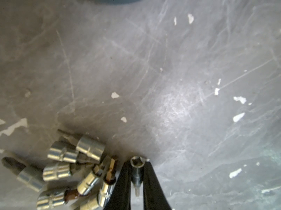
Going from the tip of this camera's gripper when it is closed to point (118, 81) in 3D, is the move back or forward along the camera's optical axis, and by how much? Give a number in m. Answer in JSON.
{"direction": "back", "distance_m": 0.018}

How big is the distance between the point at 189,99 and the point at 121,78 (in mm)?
51

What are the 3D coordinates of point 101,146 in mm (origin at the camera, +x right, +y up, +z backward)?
(-28, -28, -85)

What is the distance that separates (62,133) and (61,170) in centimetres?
2.7

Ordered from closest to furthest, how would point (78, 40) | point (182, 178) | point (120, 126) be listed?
point (78, 40), point (120, 126), point (182, 178)

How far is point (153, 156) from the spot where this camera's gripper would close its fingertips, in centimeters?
1.7

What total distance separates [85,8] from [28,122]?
0.264 ft

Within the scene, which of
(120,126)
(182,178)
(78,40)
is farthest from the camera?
(182,178)

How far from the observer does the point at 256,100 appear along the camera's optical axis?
9.6 cm

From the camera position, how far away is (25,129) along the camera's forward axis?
80 millimetres

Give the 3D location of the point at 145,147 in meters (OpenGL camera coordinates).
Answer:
(0.003, -0.032, -0.096)

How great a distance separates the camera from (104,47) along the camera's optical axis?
0.234 ft

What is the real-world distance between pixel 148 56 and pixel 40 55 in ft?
0.218

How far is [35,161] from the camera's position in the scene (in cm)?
8.8

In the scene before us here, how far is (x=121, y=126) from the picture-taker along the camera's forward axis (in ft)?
0.290

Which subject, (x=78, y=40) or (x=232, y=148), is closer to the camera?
(x=78, y=40)

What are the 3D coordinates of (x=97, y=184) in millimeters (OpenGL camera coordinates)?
(-36, -61, -96)

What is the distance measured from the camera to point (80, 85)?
7.6 cm

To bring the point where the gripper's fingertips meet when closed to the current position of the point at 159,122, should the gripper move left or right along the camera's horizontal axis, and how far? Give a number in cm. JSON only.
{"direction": "right", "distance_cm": 1.9}

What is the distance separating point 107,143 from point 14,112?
0.066 m

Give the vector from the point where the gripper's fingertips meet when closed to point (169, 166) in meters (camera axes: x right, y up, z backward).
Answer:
(0.029, -0.002, -0.008)

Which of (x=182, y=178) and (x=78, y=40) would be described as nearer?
(x=78, y=40)

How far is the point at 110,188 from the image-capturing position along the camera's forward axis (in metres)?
0.091

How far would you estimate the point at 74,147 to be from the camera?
0.277 ft

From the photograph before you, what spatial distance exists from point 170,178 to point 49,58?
12.8 cm

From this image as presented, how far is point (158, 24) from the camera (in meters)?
0.071
